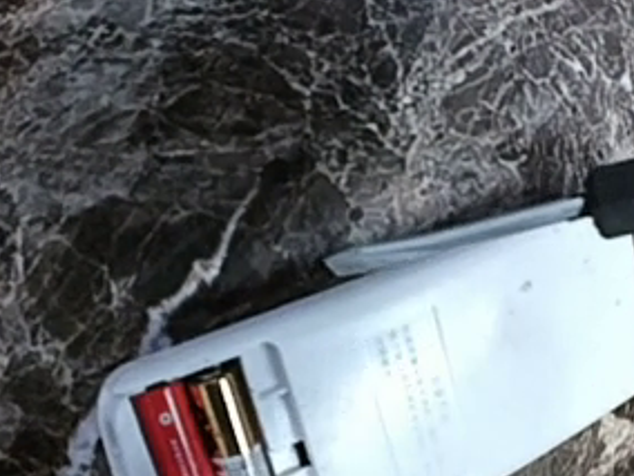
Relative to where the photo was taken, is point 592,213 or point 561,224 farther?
point 561,224

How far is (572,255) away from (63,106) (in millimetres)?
116

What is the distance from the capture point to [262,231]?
15.7 cm

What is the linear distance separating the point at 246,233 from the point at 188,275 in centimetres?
1.5

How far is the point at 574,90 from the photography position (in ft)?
0.647

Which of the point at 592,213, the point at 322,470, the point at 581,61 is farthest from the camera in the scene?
the point at 581,61

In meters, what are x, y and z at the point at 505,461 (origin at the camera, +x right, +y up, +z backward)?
(0.041, -0.049, -0.161)

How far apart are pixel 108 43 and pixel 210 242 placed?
4.4 cm

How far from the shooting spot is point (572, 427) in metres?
0.171

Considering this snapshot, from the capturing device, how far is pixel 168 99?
148mm

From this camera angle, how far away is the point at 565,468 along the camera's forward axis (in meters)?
0.193

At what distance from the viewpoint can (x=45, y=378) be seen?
0.448 ft

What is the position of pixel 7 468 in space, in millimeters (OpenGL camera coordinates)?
(-58, -44, -132)

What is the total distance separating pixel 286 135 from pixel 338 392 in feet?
0.177

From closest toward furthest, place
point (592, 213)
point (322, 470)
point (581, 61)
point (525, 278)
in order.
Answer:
point (592, 213) < point (322, 470) < point (525, 278) < point (581, 61)

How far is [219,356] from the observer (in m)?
0.136

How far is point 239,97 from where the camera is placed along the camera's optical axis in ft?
0.508

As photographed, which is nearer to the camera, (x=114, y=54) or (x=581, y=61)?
(x=114, y=54)

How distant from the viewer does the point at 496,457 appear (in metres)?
0.160

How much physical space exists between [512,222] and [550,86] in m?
0.043

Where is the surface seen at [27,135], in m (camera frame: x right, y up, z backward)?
(-0.054, 0.019, -0.136)

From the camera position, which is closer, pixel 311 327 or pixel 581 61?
pixel 311 327

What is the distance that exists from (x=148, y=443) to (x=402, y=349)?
53 millimetres
